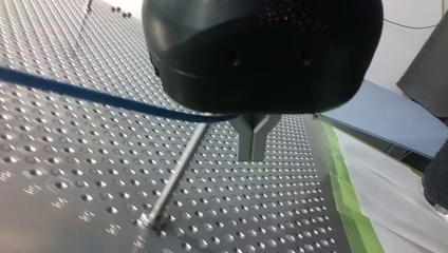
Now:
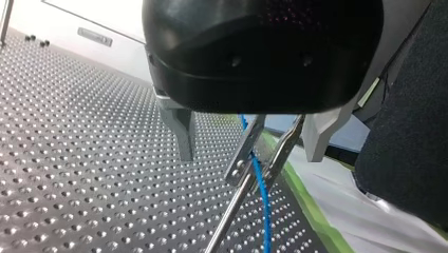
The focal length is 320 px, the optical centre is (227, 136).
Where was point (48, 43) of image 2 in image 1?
[129, 15]
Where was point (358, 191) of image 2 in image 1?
[424, 200]
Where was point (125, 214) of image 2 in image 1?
[133, 144]
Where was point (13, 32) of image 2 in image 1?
[100, 2]
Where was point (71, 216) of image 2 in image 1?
[83, 133]
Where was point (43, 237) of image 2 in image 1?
[51, 140]
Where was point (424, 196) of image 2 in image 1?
out of view
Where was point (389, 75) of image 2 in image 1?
out of view
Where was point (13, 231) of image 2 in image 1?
[28, 129]
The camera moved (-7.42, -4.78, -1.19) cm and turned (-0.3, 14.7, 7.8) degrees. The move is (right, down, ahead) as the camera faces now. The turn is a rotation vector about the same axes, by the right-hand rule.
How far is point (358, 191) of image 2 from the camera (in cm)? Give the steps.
In image 1: (424, 200)
Lens distortion: small
Without the rotation = (424, 200) rotated by (0.3, -14.7, -7.8) degrees = (330, 172)
Parallax in x = 330 - 358 = -28 px
Pixels from centre = 330 - 227 = 103 px
Depth = (focal length * move right - pixels from centre * move ahead) / parallax = (320 * (-7.42) - 103 * (-1.19)) / (-28) = (-2374.4 - (-122.57)) / (-28) = -2251.83 / (-28) = 80.4 cm
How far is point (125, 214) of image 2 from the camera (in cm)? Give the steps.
In image 1: (133, 144)
Lens distortion: small
Without the rotation = (133, 144) rotated by (0.3, -14.7, -7.8) degrees = (37, 163)
Parallax in x = 37 - 125 = -88 px
Pixels from centre = 37 - 227 = -190 px
Depth = (focal length * move right - pixels from centre * move ahead) / parallax = (320 * (-7.42) - (-190) * (-1.19)) / (-88) = (-2374.4 - 226.1) / (-88) = -2600.5 / (-88) = 29.6 cm
